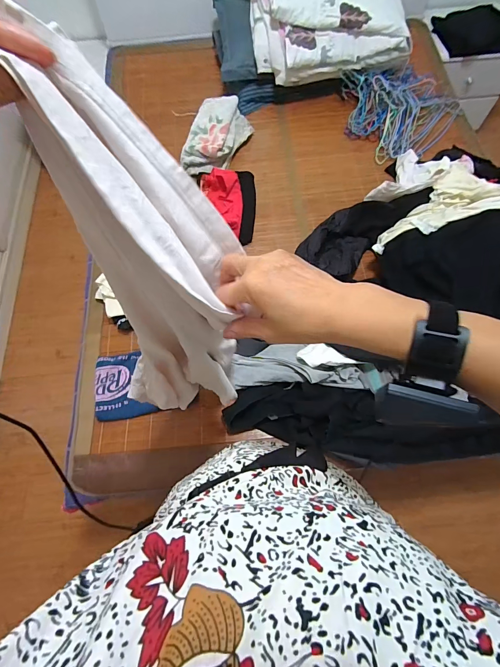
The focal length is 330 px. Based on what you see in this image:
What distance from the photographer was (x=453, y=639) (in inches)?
6.91

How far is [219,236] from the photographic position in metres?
0.318

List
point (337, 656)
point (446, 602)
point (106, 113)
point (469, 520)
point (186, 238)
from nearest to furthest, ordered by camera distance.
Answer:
point (337, 656) < point (446, 602) < point (106, 113) < point (186, 238) < point (469, 520)

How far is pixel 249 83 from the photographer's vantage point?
133.2 centimetres

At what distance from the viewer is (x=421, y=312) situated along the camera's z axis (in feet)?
0.829

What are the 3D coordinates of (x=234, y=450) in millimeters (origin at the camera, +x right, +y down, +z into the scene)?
(-21, 158, 444)

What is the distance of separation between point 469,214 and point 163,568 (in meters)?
1.037

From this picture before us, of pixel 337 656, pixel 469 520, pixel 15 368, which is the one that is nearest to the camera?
pixel 337 656

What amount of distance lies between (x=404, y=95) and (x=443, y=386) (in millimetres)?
1468

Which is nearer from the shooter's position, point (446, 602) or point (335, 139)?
point (446, 602)

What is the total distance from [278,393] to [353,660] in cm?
72.0

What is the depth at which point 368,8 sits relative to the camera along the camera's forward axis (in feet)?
3.910

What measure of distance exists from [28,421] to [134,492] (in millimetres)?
744

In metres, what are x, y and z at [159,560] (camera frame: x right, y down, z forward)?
(-0.062, 0.154, 0.224)

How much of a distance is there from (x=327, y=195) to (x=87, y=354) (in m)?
1.001

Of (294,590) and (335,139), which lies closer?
(294,590)

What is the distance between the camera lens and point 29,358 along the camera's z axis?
149.0 cm

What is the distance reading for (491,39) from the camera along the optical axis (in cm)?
152.2

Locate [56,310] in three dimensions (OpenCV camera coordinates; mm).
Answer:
(-931, -109, 1584)

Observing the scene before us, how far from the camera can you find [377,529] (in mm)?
247

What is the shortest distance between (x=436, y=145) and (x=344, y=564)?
4.979 feet

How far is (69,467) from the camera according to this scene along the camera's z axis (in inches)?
34.95

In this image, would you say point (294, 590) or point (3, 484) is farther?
point (3, 484)
